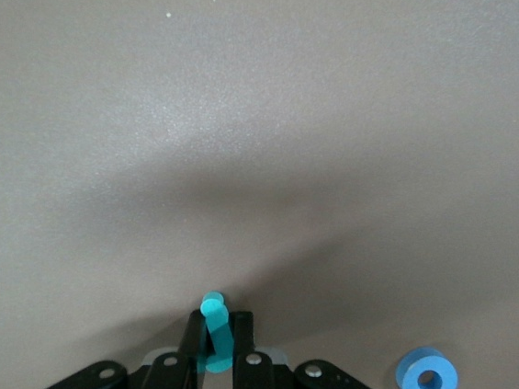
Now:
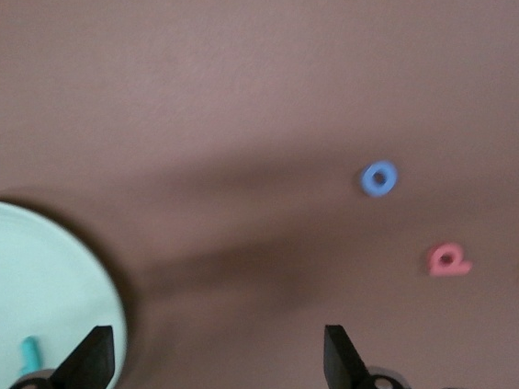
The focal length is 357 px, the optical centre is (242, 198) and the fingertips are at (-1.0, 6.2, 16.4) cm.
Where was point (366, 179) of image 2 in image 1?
[408, 380]
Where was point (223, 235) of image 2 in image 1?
out of view
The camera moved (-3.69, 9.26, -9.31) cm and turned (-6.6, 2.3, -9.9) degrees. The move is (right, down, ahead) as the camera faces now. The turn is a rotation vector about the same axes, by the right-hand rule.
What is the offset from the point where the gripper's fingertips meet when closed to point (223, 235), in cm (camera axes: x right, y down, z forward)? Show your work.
In image 1: out of view, so can't triangulate
Depth ≈ 27.3 cm
Right of the camera = (x − centre x) × depth ÷ focal length = (223 − 242) × 27.3 ÷ 357 = -1.5 cm
Down from the camera = (y − centre y) × depth ÷ focal length = (235 − 198) × 27.3 ÷ 357 = 2.8 cm
Offset = (right, down, depth) − fingertips = (-1.5, 2.8, 27.3) − (-1.0, 6.2, 16.4) = (-0.5, -3.4, 10.9) cm
Between the fingers? no
